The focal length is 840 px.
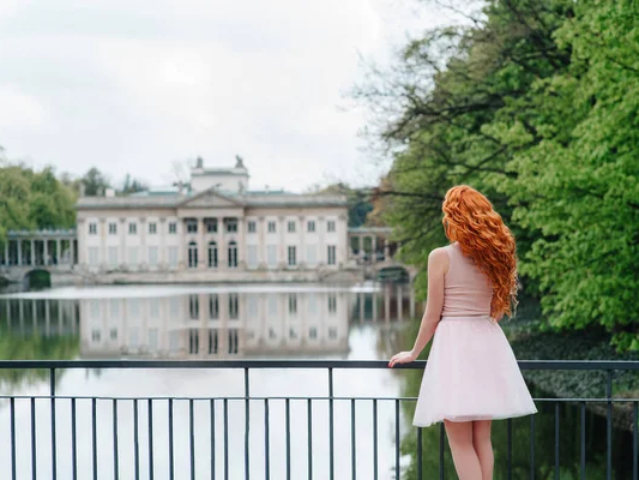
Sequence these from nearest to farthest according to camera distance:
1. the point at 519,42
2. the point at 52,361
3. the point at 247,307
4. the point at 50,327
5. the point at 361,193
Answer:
the point at 52,361
the point at 519,42
the point at 361,193
the point at 50,327
the point at 247,307

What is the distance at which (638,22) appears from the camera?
36.9 ft

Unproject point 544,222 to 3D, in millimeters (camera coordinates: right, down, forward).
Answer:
(3491, -269, 12983)

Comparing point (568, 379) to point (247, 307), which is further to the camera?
point (247, 307)

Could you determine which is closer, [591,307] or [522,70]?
[591,307]

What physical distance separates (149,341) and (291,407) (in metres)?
12.1

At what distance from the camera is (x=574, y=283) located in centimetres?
1260

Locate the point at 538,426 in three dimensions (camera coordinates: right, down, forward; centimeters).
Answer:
(376, 320, 1437)

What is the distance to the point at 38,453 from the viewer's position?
13100mm

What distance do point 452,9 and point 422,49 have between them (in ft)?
4.12

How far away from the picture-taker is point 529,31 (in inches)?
669

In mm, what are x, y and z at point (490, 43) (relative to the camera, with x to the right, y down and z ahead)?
(3690, -4218, 18044)

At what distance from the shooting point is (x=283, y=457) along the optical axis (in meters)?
12.4

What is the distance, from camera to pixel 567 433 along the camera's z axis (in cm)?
1371

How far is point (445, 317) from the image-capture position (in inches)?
147

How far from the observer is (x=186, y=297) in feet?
170

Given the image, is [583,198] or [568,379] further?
[568,379]

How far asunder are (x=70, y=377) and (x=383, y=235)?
15828mm

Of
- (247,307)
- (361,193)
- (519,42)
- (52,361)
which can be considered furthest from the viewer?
(247,307)

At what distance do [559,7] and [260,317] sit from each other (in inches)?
869

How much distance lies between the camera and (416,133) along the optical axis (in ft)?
68.6

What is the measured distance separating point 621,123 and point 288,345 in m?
17.0

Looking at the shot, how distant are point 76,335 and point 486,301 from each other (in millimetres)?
26669
